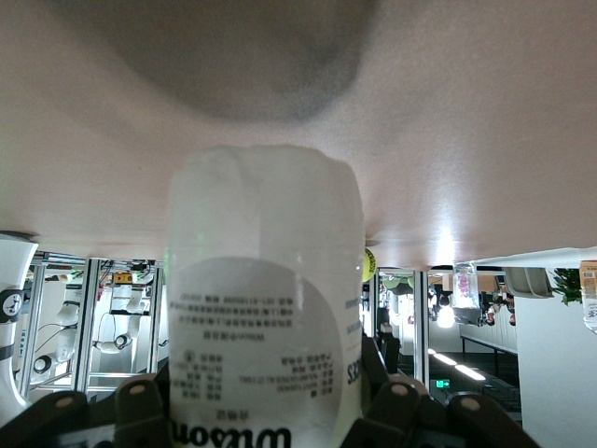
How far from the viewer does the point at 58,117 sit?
0.516 ft

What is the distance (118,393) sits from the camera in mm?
111

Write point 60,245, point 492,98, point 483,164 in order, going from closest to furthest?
point 492,98 → point 483,164 → point 60,245

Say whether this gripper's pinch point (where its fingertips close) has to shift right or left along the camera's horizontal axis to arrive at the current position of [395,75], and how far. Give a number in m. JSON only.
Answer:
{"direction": "right", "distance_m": 0.042}

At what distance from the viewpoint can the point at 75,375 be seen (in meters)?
1.20

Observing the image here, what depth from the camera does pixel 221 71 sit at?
12.0 cm

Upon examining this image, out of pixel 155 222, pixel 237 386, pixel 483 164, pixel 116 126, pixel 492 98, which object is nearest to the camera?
pixel 237 386

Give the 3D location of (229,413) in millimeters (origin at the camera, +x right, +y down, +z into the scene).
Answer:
(-19, 49, 96)

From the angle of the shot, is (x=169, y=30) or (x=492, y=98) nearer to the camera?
(x=169, y=30)

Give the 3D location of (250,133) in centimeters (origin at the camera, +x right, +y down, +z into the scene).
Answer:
(-2.4, -4.5, 17.2)

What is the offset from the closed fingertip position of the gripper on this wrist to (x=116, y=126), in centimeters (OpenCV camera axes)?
(-7.5, -10.9, 0.2)

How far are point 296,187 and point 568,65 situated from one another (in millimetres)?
94

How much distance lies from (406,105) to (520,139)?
0.07 m

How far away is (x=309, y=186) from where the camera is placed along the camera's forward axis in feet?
0.35

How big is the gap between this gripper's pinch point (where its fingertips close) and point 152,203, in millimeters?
229

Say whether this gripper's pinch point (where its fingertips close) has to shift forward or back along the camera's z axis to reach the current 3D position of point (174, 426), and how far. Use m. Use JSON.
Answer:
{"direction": "back", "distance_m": 0.063}

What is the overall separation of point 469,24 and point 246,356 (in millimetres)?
107

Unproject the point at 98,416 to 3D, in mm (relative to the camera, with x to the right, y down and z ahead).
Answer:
(-60, 55, 105)

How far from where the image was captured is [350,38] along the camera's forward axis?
10.3 centimetres

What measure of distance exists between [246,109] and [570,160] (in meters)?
0.17

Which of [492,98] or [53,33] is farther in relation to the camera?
[492,98]

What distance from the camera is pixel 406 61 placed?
113 millimetres

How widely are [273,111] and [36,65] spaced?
0.08 m

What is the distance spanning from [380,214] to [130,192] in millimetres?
227

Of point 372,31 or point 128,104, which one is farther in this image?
point 128,104

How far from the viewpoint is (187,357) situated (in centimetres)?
10.1

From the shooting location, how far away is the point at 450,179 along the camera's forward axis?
0.776ft
